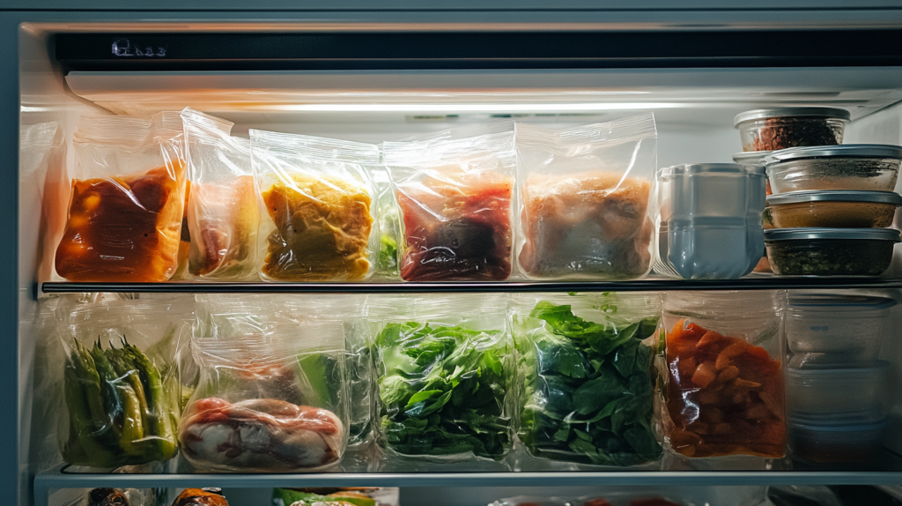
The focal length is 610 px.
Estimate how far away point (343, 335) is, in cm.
79.4
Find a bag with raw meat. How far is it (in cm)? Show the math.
Position in the image: (219, 198)
Opposite edges: (210, 115), (228, 278)
Size in the image = √((228 - 210)² + (278 - 115)²) = 164 px
Real size ≈ 20.5 cm
Distance from the camera = focal length · real size / size in the image = 610 · 20.5 / 164 = 76.2 cm
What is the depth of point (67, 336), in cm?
74.2
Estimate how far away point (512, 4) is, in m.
0.692
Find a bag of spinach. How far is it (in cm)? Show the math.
Position in the image: (587, 376)
Opposite edges: (574, 295), (602, 465)
Size in the image = √((602 - 574)² + (465 - 295)²) = 172 px
Real size ≈ 21.0 cm
Distance from the camera = focal length · real size / size in the image = 610 · 21.0 / 172 = 74.5 cm
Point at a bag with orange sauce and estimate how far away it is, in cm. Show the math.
Position in the image: (125, 200)
Opposite edges: (109, 279), (142, 117)
Size in the image = √((142 - 109)² + (279 - 117)²) = 165 px
Real size ≈ 19.8 cm
Distance from the camera = focal length · real size / size in the image = 610 · 19.8 / 165 = 73.2 cm
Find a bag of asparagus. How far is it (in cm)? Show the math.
Position in the image: (121, 379)
Opposite edges: (109, 467), (133, 300)
Size in the image = √((133 - 109)² + (467 - 300)²) = 169 px
Real size ≈ 20.6 cm
Distance from the camera = focal length · real size / size in the image = 610 · 20.6 / 169 = 74.4 cm
